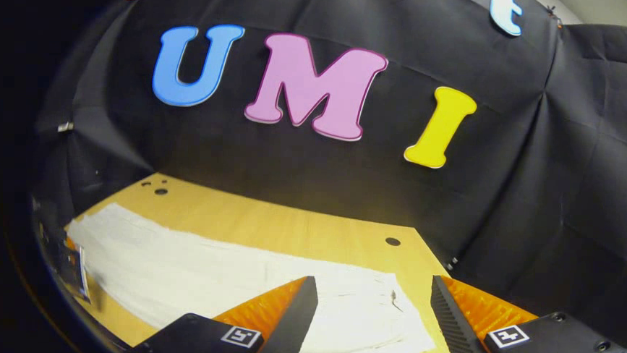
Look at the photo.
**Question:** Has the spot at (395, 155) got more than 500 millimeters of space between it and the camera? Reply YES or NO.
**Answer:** YES.

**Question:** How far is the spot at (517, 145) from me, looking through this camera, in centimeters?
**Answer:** Maybe 64.5 centimeters.

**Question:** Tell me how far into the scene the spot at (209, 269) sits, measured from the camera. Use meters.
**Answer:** Maybe 0.475 meters.

